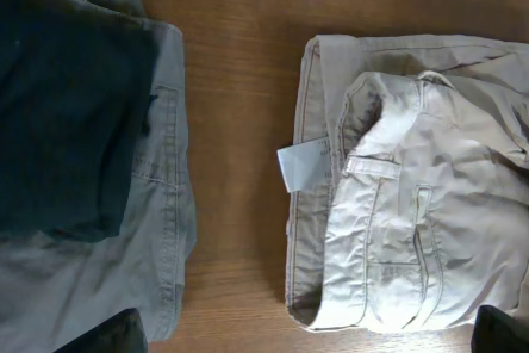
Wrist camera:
If the image were flipped top to bottom before planning, on which side, right or left, would the dark garment at x=42, y=63 appear?
Options: left | right
left
In a list sorted by increasing x-coordinate, would an object exactly at the image centre come after or before the dark garment at x=42, y=63?
Options: before | after
after
To hide the part of the grey garment at x=26, y=290, which half of the photo should you cover, the left or right?
Options: right | left
left
